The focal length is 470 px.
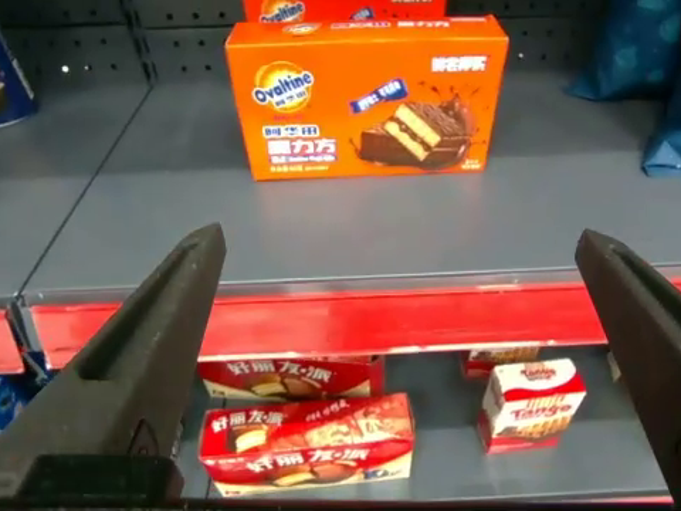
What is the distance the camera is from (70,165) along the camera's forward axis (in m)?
0.393

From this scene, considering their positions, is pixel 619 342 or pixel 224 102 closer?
pixel 619 342

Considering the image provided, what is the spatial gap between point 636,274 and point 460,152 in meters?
0.256

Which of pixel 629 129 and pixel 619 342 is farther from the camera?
pixel 629 129

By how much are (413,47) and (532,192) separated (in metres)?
0.134

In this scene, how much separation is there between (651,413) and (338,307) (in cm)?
20.2

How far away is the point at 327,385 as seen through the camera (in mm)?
580

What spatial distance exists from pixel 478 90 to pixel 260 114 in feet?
0.487

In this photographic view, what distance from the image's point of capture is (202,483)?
23.14 inches

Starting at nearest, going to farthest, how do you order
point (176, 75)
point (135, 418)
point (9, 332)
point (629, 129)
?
point (135, 418), point (9, 332), point (629, 129), point (176, 75)

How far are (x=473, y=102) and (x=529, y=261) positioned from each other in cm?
11.6

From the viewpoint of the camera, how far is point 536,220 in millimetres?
308

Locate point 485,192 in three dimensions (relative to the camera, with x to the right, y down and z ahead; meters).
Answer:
(0.107, -0.046, 0.334)

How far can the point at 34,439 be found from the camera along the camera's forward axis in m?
0.067

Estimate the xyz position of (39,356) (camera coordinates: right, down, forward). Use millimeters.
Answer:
(-187, 63, 300)

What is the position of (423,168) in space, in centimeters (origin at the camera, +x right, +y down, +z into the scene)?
(6.3, -6.6, 35.0)

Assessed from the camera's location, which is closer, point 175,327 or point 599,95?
point 175,327

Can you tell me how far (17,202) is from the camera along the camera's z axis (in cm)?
36.0

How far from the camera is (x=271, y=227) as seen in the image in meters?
0.319

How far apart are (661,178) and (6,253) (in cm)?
46.7

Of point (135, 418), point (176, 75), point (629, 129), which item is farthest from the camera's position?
point (176, 75)

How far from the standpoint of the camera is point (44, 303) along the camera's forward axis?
284 millimetres

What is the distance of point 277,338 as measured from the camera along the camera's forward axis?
29.1 cm
